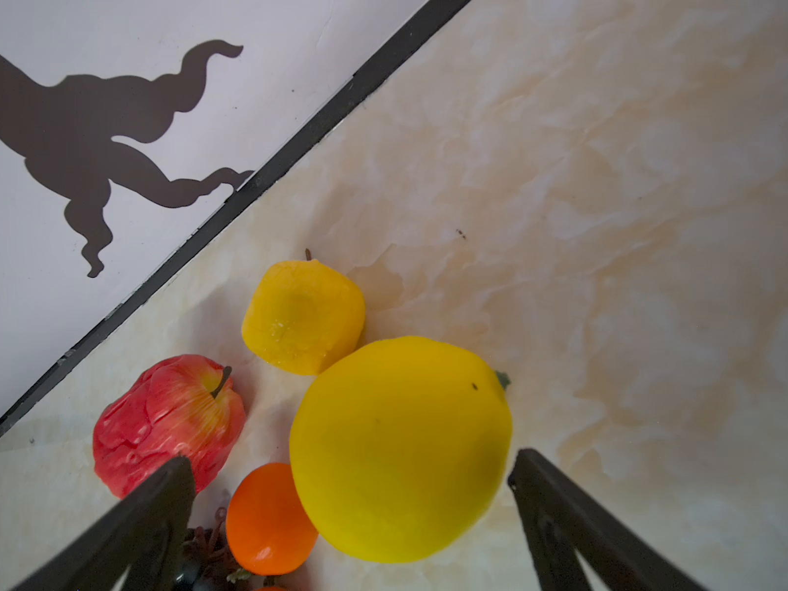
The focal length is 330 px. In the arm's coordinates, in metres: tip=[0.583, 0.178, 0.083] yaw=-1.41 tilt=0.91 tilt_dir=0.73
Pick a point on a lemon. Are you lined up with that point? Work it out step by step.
Lemon: at (399, 450)
Spot straight below the gripper: (369, 467)
Offset right in the image: about 0.010 m
Offset up in the image: about 0.005 m
Image right, in the arm's axes = (cos(yaw), sin(yaw)) = (cos(-1.41), sin(-1.41)) = (0.160, -0.987)
Image up, in the arm's axes = (-sin(yaw), cos(yaw)) = (0.987, 0.160)
Move = offset right * image right + offset up * image up = 0.010 * (0.160, -0.987) + 0.005 * (0.987, 0.160) = (0.007, -0.009) m
Target = tip + move = (0.583, 0.178) + (0.007, -0.009) = (0.590, 0.169) m
Distance to move = sqrt(0.007^2 + (-0.009)^2) = 0.011 m
Lined up (within 0.02 m)? 0.011 < 0.02, so yes
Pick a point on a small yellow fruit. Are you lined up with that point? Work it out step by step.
Small yellow fruit: at (301, 317)
Spot straight below the gripper: (369, 467)
Offset right in the image: about -0.036 m
Offset up in the image: about 0.047 m
Image right, in the arm's axes = (cos(yaw), sin(yaw)) = (cos(-1.41), sin(-1.41)) = (0.160, -0.987)
Image up, in the arm's axes = (-sin(yaw), cos(yaw)) = (0.987, 0.160)
Move = offset right * image right + offset up * image up = -0.036 * (0.160, -0.987) + 0.047 * (0.987, 0.160) = (0.041, 0.043) m
Target = tip + move = (0.583, 0.178) + (0.041, 0.043) = (0.624, 0.221) m
Distance to move = sqrt(0.041^2 + 0.043^2) = 0.059 m
Lined up (within 0.02 m)? 0.059 >= 0.02, so no
